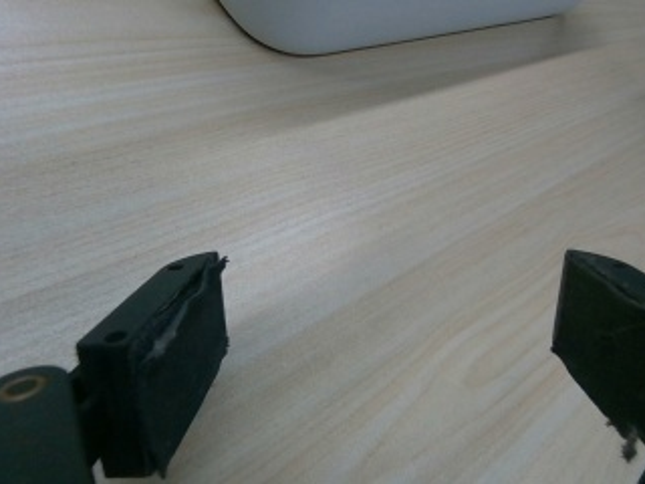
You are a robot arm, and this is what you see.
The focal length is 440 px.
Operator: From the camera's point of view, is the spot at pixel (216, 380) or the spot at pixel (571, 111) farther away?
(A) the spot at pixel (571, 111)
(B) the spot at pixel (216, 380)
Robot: A
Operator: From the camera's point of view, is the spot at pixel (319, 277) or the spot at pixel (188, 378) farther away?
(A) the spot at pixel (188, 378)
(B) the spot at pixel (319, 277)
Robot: B
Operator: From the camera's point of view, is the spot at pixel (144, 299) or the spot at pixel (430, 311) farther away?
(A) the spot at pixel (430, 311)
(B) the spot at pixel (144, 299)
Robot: A
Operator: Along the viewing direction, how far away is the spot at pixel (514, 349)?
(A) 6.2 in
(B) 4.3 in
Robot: A
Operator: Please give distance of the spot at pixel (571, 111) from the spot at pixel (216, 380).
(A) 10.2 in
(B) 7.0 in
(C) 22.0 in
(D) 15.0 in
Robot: A
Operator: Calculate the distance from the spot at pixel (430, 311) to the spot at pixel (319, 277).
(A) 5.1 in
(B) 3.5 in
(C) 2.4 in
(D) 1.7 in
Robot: D
